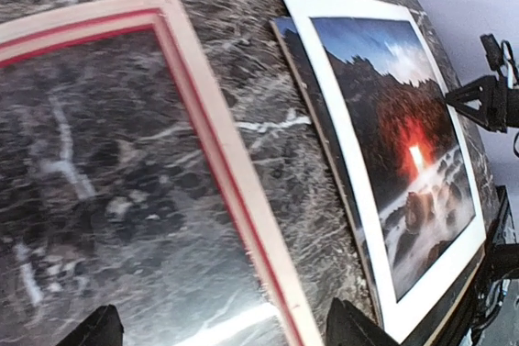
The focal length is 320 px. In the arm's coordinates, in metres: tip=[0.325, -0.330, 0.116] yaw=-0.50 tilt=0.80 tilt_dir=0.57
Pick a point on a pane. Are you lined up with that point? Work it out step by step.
Pane: at (77, 202)
Going straight down, the gripper lands at: (152, 282)
Gap right in the picture ≈ -0.047 m
Gap up in the picture ≈ 0.047 m
Picture right, in the arm's axes = (cos(yaw), sin(yaw)) = (cos(-0.50), sin(-0.50)) = (0.878, -0.479)
Picture up, in the arm's axes = (-sin(yaw), cos(yaw)) = (0.479, 0.878)
Move = gap right × picture right + gap up × picture up = -0.047 × (0.878, -0.479) + 0.047 × (0.479, 0.878) = (-0.019, 0.064) m
Target = tip + move = (0.325, -0.330) + (-0.019, 0.064) = (0.306, -0.266) m
Distance to move = √((-0.019)² + 0.064²) = 0.067 m
Lined up (within 0.02 m)? 0.067 ≥ 0.02, so no
